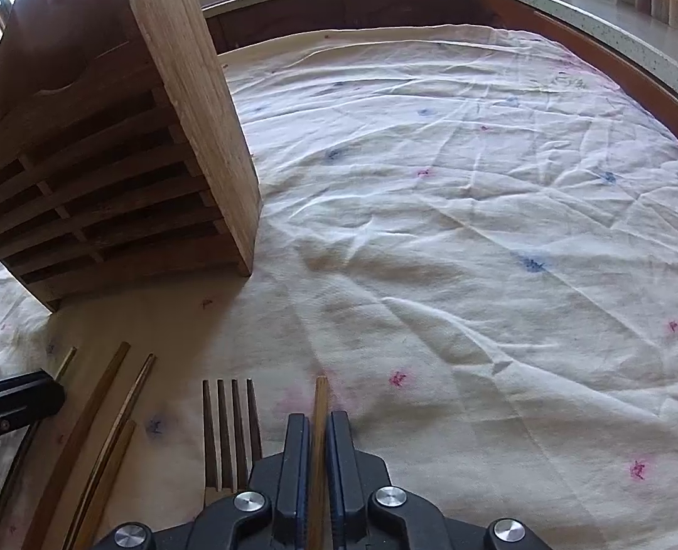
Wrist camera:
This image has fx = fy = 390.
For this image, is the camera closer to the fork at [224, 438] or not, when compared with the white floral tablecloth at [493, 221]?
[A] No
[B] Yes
B
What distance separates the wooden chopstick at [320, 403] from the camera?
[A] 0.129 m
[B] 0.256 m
A
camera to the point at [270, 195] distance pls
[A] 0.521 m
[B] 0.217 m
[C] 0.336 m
B
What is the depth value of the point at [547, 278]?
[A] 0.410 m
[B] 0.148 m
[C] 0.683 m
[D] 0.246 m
B
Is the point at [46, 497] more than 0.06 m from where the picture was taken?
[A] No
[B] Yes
B
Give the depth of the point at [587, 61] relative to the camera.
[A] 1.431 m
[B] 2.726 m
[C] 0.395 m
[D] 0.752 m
C
